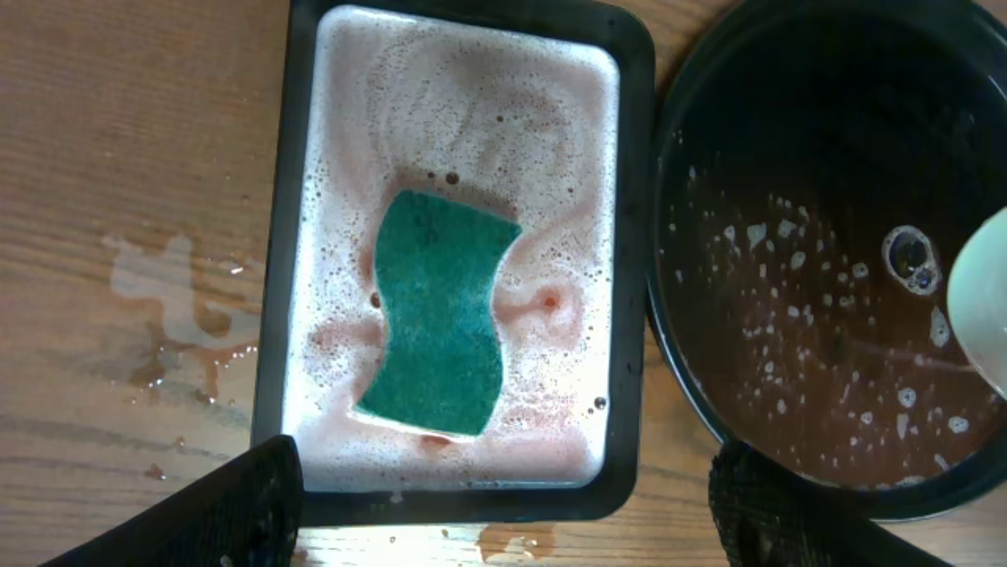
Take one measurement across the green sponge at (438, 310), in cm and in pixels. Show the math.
Real size ~ 12.2 cm
Edge pixels: (425, 427), (451, 202)
Size in pixels = sqrt((451 - 425)**2 + (427 - 202)**2) = 226 px
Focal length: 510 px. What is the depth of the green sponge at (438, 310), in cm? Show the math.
Distance from the camera = focal length * real size / size in pixels = 510 * 12.2 / 226 = 27.5 cm
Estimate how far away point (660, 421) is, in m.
0.31
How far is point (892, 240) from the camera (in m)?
0.35
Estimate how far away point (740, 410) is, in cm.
31.8
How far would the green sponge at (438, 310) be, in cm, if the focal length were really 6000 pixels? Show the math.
Distance from the camera = focal length * real size / size in pixels = 6000 * 12.2 / 226 = 323.9 cm
